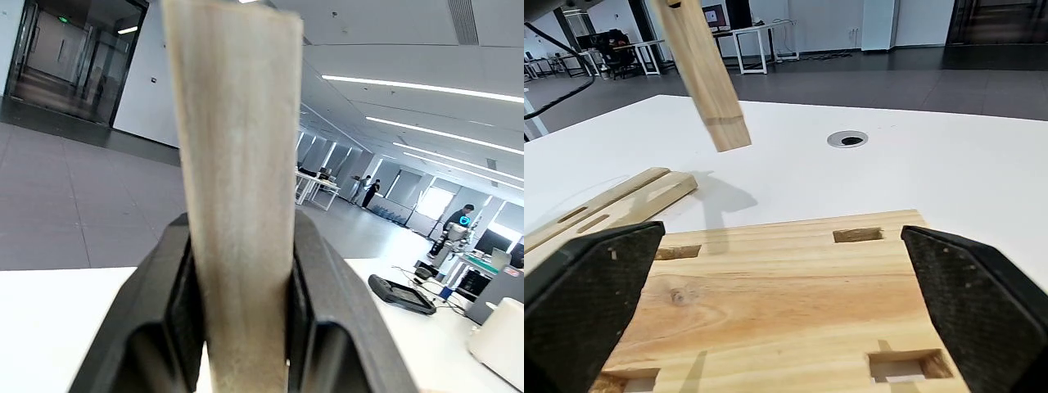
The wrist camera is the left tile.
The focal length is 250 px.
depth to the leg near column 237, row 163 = 5.5 centimeters
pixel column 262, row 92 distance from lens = 5.3 centimeters
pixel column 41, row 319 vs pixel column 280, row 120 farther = pixel column 41, row 319
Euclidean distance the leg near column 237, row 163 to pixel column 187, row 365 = 5.0 centimeters
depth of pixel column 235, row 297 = 6.3 centimeters
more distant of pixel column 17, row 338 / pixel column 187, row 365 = pixel column 17, row 338
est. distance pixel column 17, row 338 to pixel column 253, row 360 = 31.8 centimeters
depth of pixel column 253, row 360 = 7.0 centimeters
